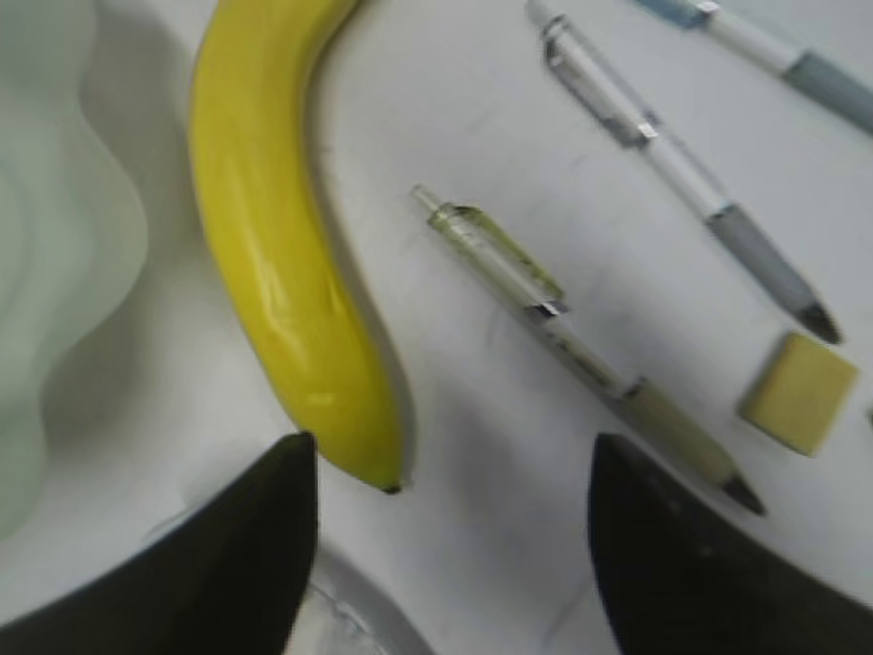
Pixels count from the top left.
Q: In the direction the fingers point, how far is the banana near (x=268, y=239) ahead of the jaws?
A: around 84 mm
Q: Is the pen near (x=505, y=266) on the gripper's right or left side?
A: right
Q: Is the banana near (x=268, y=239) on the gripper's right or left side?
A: left
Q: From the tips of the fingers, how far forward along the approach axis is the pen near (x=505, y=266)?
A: around 105 mm
